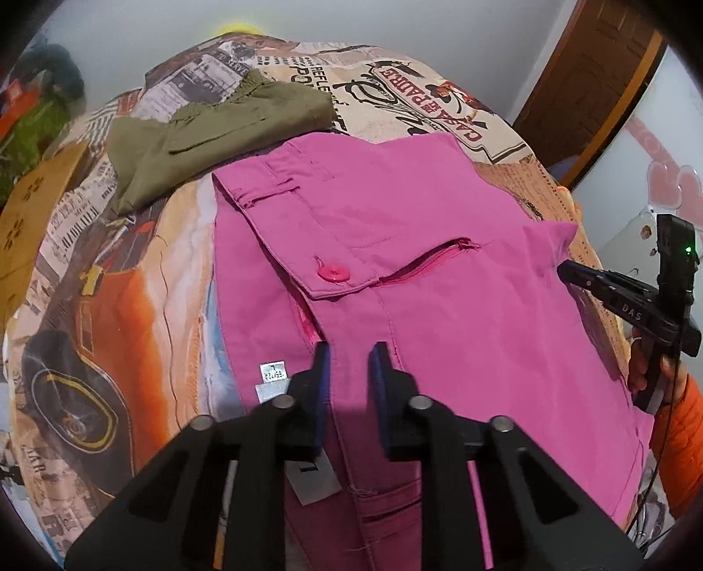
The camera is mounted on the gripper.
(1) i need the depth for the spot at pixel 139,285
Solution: 163 millimetres
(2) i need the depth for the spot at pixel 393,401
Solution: 80 millimetres
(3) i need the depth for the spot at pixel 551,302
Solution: 180 millimetres
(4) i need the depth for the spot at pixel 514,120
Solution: 1694 millimetres
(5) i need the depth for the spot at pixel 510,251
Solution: 189 millimetres
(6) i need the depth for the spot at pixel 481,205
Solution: 236 millimetres
